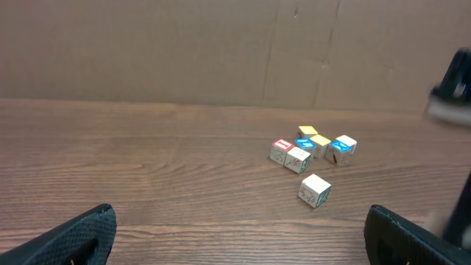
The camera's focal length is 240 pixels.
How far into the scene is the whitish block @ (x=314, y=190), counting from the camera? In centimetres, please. about 32.7 centimetres
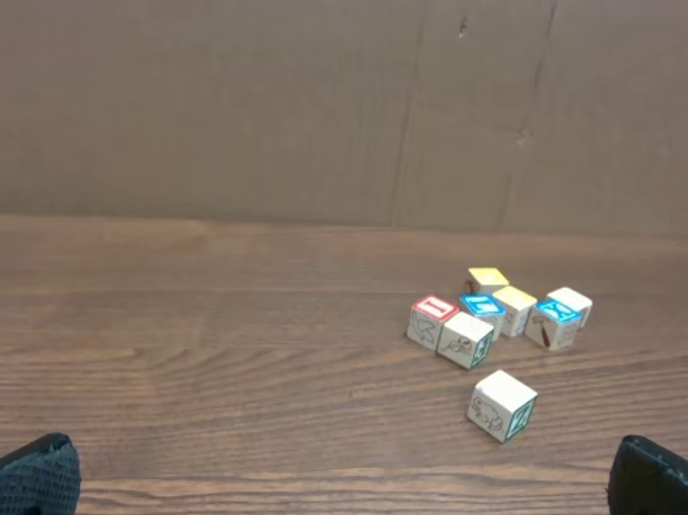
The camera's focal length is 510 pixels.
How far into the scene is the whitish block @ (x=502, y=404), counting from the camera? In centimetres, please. about 32.7 centimetres
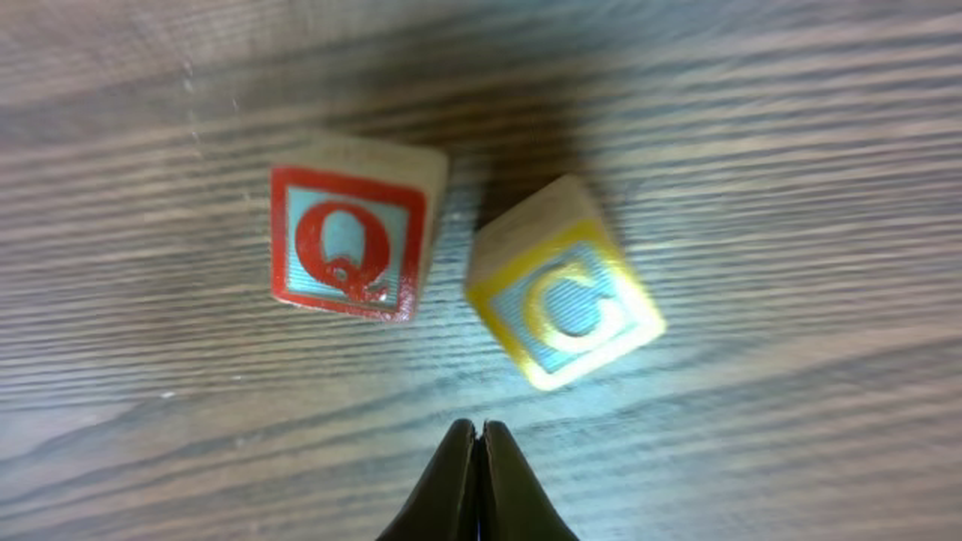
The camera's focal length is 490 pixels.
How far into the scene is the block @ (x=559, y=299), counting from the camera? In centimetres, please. about 9.5 centimetres
